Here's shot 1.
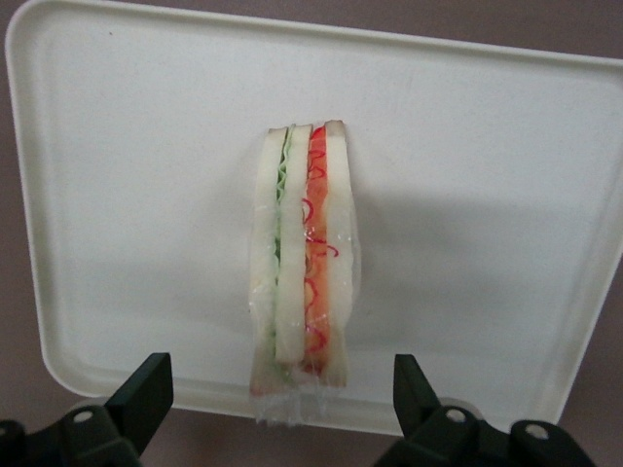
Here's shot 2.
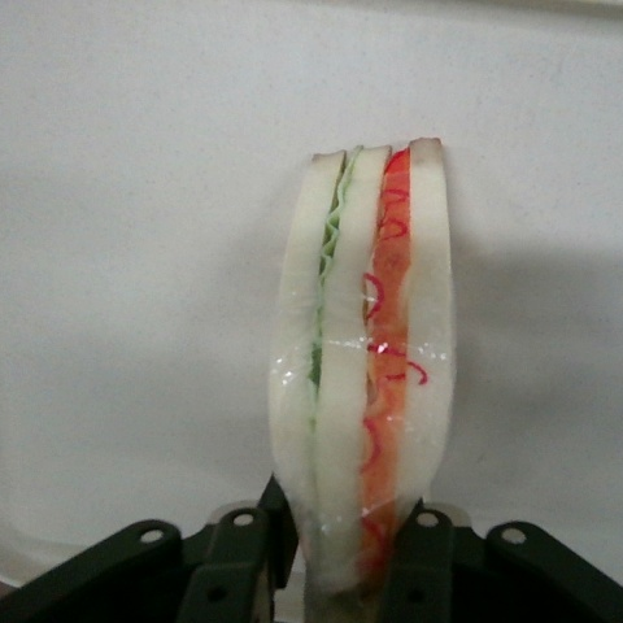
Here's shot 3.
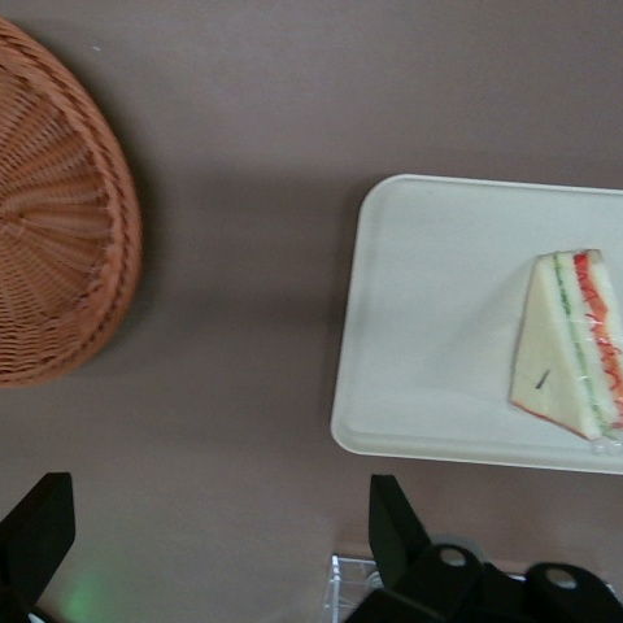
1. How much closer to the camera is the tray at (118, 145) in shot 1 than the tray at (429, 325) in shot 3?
203mm
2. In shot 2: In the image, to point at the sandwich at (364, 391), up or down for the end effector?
up
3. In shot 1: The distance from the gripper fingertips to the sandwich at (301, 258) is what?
46mm
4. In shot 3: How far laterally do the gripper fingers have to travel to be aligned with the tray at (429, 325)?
right by 159mm
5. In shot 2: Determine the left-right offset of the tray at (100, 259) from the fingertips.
left by 101mm
